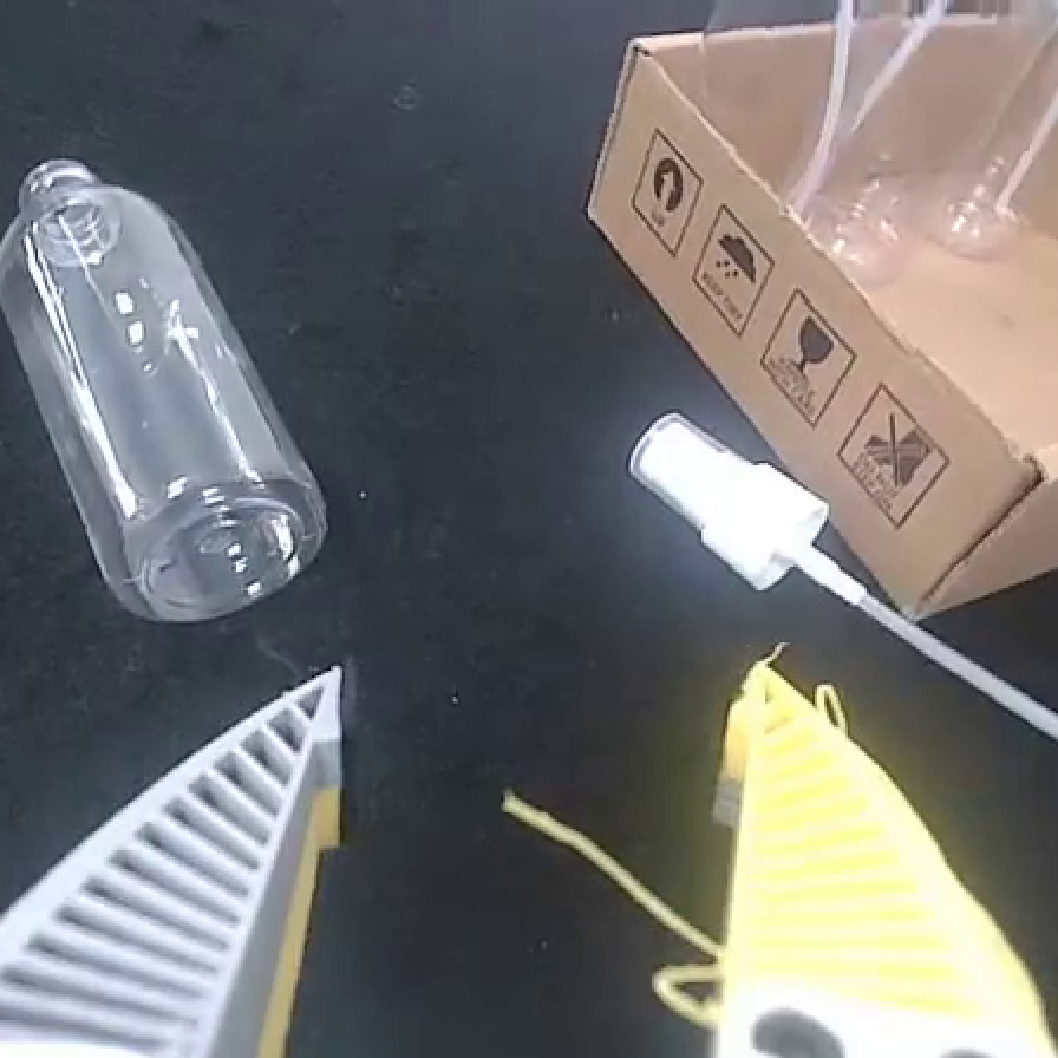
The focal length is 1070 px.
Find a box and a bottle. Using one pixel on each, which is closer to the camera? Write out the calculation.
Box: pixel (785, 353), depth ≈ 25.4 cm
Bottle: pixel (161, 402), depth ≈ 20.3 cm
Depths: 20.3 < 25.4
Answer: bottle
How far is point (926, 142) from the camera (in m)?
0.311
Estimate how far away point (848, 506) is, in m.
0.246
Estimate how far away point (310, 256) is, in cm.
29.0
